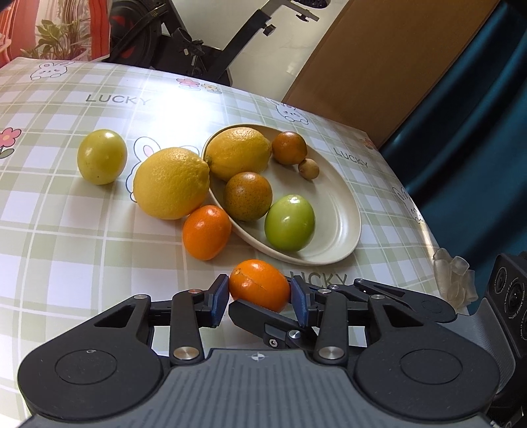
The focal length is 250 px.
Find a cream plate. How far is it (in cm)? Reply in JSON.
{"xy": [337, 216], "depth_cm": 29.0}
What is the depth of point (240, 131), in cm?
21.9
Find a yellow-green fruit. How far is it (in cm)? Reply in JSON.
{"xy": [101, 153], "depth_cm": 15.9}
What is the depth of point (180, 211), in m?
0.17
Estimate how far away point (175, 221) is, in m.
0.20
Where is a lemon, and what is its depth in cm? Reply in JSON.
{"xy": [171, 181], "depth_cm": 15.8}
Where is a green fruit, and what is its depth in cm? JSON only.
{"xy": [290, 220], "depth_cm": 19.9}
